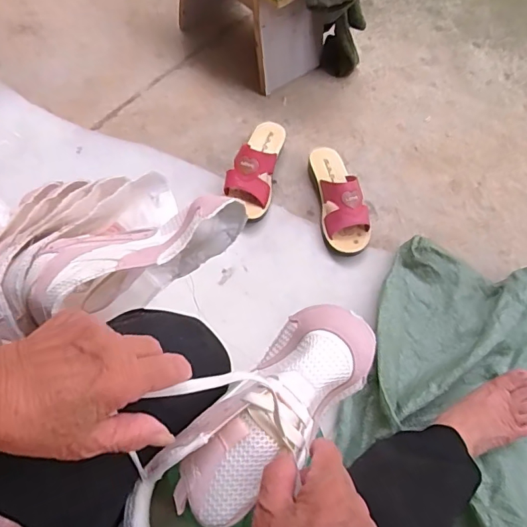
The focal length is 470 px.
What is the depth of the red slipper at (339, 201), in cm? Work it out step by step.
Edge pixels: (329, 147), (352, 255)
True span parallel to the image plane ~ 19.8 cm
Span in the image = sqrt((352 - 329)**2 + (255 - 147)**2) = 110 px
Distance = focal length * true span / span in the image = 470 * 19.8 / 110 = 84.6 cm
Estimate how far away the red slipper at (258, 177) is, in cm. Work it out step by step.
Edge pixels: (272, 121), (249, 221)
True span parallel to the image plane ~ 19.0 cm
Span in the image = sqrt((272 - 249)**2 + (221 - 121)**2) = 103 px
Distance = focal length * true span / span in the image = 470 * 19.0 / 103 = 86.7 cm
